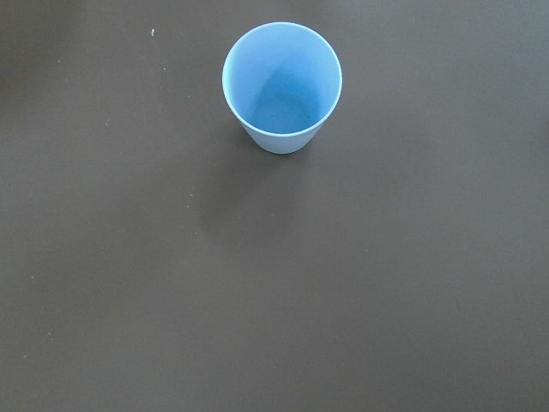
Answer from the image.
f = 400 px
Distance between the spot at pixel <27, 107> and the spot at pixel <334, 146> please
Options: 492 mm | 143 mm | 265 mm
265 mm
How far away does the spot at pixel <430, 209> sit from the point where this was shot?
Options: 172 mm | 322 mm
322 mm
Tell me how far into the scene the spot at pixel <27, 107> sits, measured from the camera.
Options: 343 mm | 234 mm
343 mm
how far away is the spot at pixel <26, 265> from the camera in this shot
Options: 150 mm | 694 mm | 1494 mm | 322 mm
322 mm
Give me the range from the camera to the spot at pixel <474, 126>.
Options: 332 mm | 193 mm
332 mm
At what distance from the camera does the spot at pixel <484, 68> appear?
Options: 633 mm | 339 mm
339 mm
